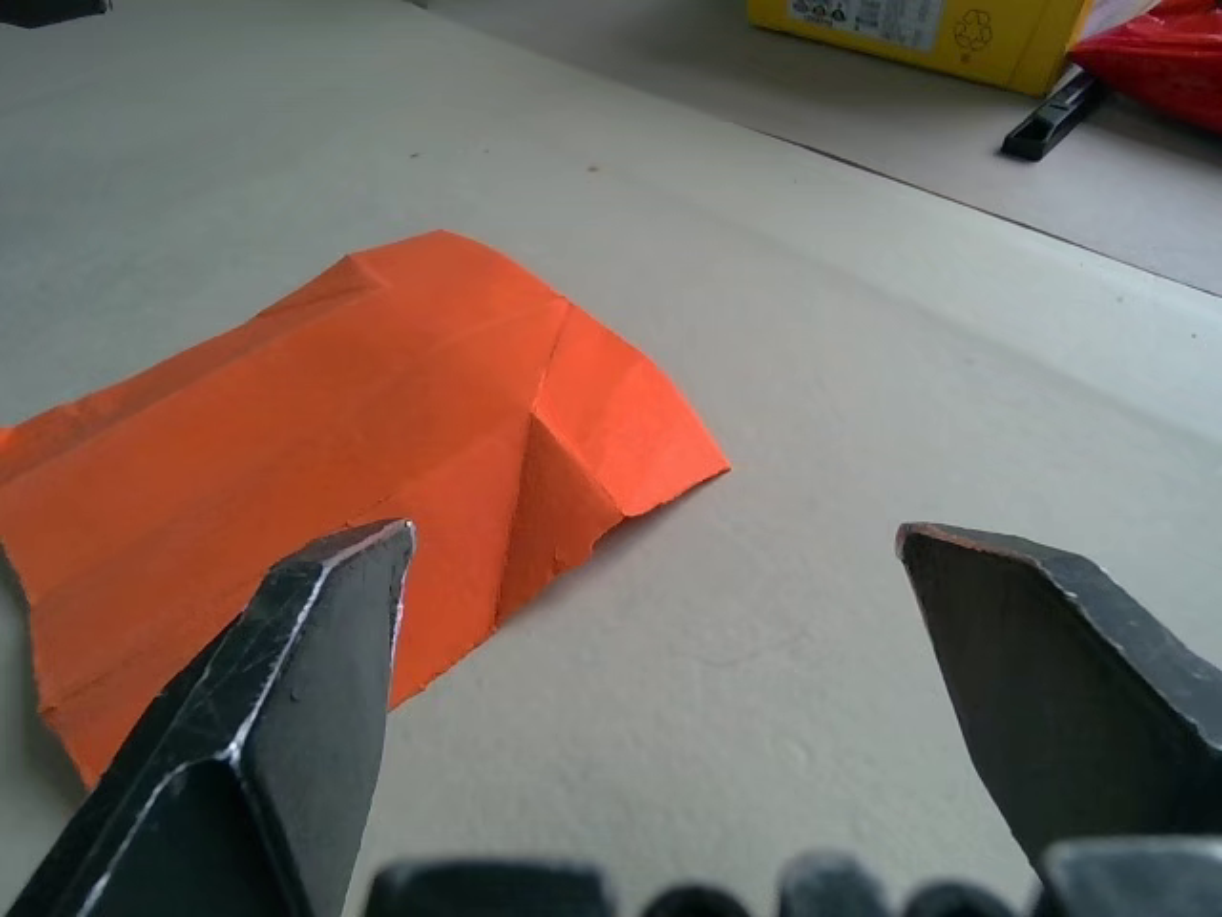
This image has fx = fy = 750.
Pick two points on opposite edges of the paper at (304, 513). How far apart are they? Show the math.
Real span: about 14.9 cm
Edge pixels: (33, 649), (632, 349)
Span in pixels = sqrt((632 - 33)^2 + (649 - 349)^2) = 670 px
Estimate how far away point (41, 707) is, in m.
0.142
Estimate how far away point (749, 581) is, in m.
0.159
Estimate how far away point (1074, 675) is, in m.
0.068
